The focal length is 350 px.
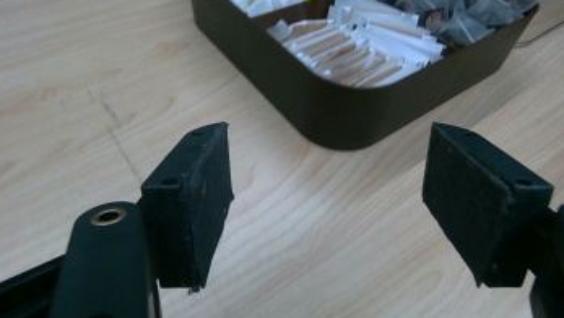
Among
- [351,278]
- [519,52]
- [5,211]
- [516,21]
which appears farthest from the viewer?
[519,52]

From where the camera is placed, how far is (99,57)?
1.072ft

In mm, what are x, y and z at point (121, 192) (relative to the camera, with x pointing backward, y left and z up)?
(-240, 106, -22)

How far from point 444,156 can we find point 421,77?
16.5 cm

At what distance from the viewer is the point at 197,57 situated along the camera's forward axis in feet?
1.087

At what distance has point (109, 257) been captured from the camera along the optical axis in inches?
2.49

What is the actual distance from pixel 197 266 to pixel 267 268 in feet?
0.444

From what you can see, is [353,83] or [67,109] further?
[67,109]

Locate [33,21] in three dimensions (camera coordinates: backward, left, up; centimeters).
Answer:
(-35.6, 24.1, 13.3)

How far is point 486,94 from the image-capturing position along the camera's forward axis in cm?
31.5

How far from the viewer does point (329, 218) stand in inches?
9.15

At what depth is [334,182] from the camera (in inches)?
9.84

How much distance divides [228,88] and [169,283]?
242 mm

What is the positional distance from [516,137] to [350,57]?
0.524ft

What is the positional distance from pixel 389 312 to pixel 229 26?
9.69 inches

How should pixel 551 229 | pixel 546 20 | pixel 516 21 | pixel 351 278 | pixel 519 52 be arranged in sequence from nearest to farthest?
1. pixel 551 229
2. pixel 351 278
3. pixel 516 21
4. pixel 519 52
5. pixel 546 20

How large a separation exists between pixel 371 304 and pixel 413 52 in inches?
7.25

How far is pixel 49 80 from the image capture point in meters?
0.305

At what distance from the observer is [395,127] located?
0.275 meters

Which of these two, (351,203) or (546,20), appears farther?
(546,20)

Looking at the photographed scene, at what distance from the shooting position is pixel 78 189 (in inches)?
9.45

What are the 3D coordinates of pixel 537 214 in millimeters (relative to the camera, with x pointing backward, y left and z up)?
(-71, -54, -12)

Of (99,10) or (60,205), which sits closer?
(60,205)
